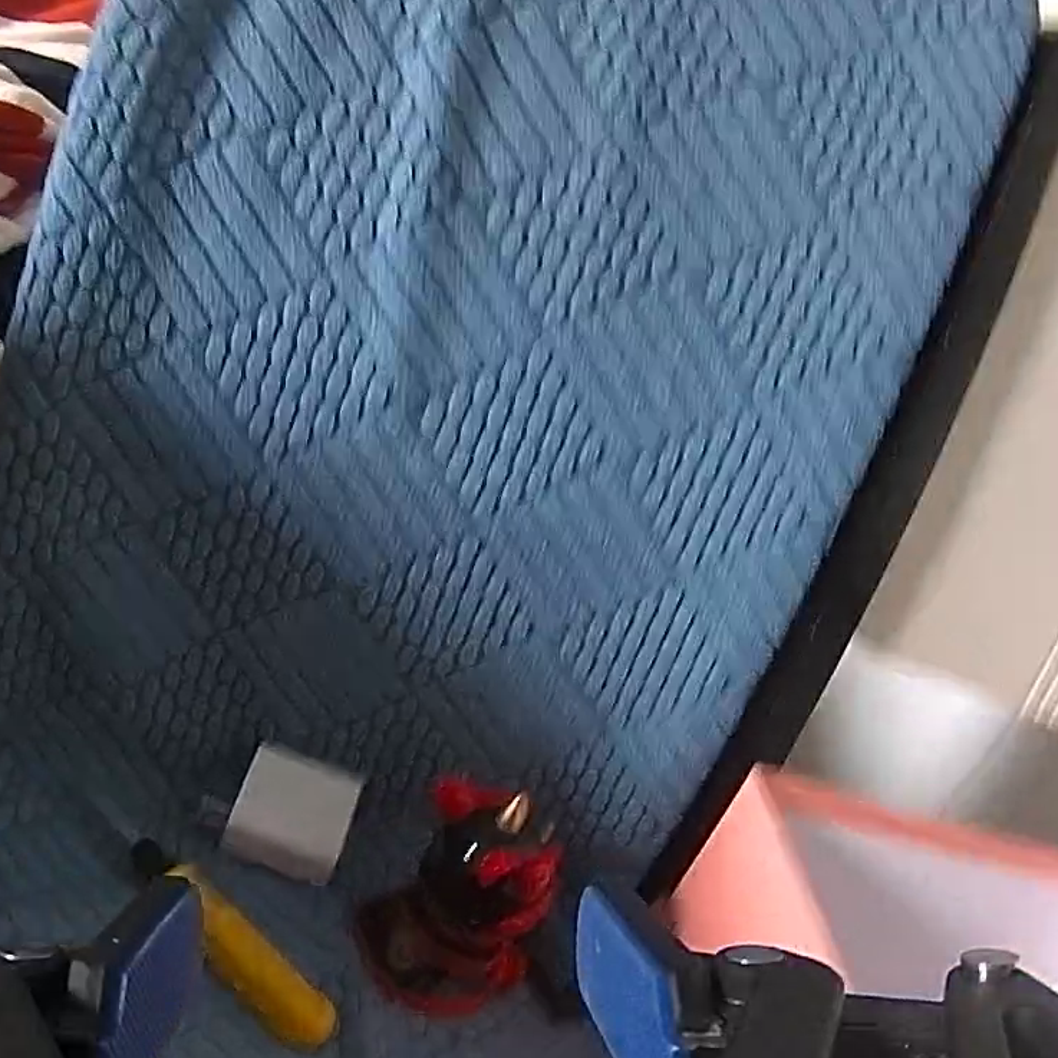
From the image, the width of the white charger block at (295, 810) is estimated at 5.0 cm.
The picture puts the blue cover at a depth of 37.9 cm.
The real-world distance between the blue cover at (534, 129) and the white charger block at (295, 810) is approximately 30.2 cm.
